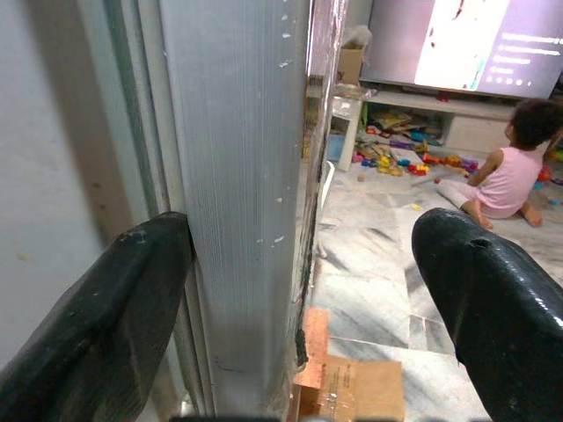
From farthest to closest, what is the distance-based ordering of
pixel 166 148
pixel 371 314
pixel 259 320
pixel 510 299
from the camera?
pixel 371 314, pixel 259 320, pixel 166 148, pixel 510 299

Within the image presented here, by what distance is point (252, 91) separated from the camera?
2.89 inches

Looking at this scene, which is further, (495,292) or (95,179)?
(95,179)

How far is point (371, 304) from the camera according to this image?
1111 mm

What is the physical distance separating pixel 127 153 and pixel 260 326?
64mm

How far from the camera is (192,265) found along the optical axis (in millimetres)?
100

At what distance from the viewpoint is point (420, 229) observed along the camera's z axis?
0.099m

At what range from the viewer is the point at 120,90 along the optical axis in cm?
8.0

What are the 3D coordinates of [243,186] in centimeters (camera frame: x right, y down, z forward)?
(-0.9, -0.6, 8.5)

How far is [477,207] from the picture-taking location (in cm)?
153.4

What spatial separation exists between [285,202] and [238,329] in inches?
1.87

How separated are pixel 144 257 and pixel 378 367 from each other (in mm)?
991

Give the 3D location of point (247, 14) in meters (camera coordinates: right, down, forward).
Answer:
(-0.007, -0.037, 0.067)

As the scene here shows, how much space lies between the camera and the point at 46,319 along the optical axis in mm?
62

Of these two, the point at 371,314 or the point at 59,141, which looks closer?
the point at 59,141

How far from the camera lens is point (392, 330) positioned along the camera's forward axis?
41.16 inches

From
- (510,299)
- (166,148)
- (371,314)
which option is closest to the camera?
(510,299)

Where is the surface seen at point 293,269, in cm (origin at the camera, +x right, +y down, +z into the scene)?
(0.3, 1.8, 10.8)

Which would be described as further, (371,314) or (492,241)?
(371,314)

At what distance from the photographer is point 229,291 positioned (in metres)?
0.104

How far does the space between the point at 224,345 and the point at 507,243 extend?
0.290 feet

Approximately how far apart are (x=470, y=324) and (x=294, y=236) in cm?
4.8
